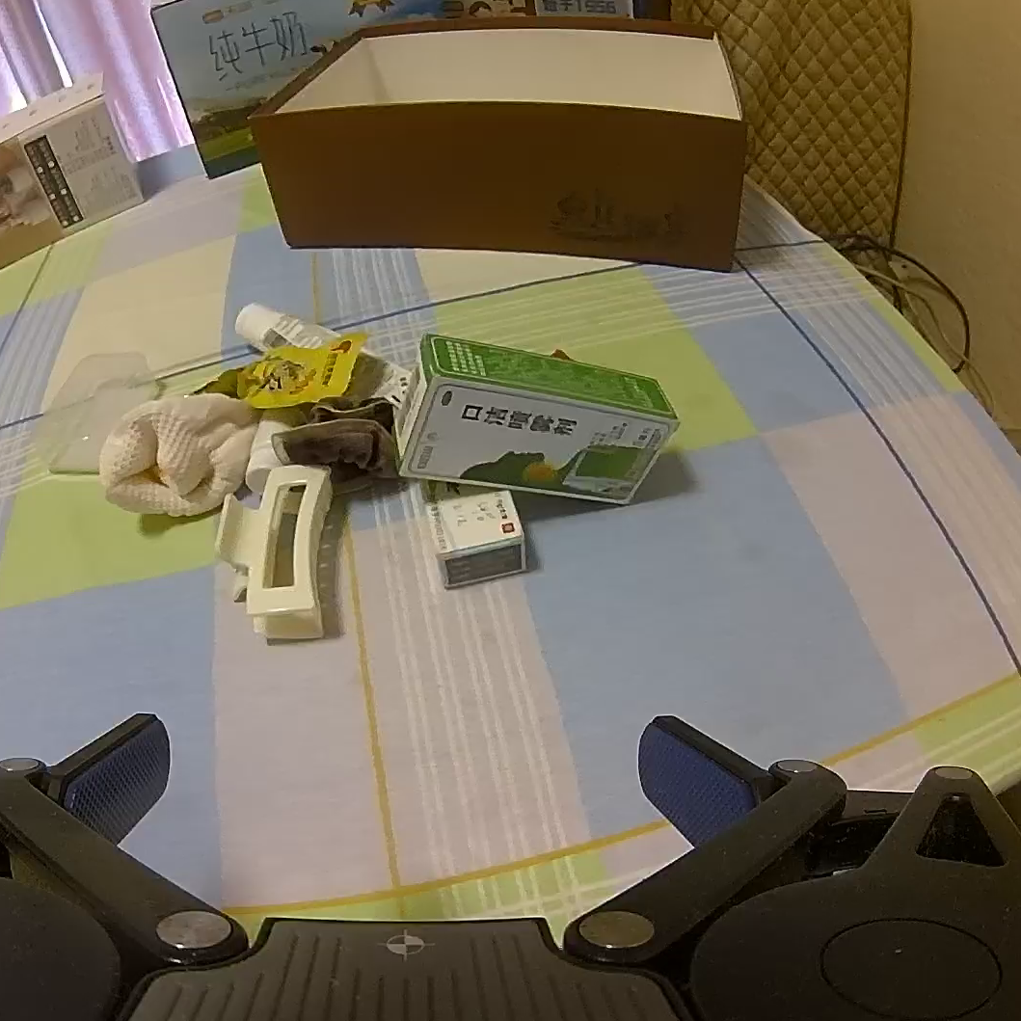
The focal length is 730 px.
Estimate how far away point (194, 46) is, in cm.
52.9
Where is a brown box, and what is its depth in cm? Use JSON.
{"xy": [489, 132], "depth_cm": 40.8}
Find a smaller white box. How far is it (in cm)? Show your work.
Location: (472, 523)
Opposite edges: (464, 486), (486, 579)
Apparent size = sqrt((486 - 464)**2 + (579 - 486)**2) = 96 px
Real size ~ 4.2 cm
Distance from the camera = focal length * real size / apparent size = 730 * 4.2 / 96 = 31.9 cm
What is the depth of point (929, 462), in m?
0.325
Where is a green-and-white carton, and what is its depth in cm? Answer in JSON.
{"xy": [494, 415], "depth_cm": 28.0}
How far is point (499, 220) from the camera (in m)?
0.466
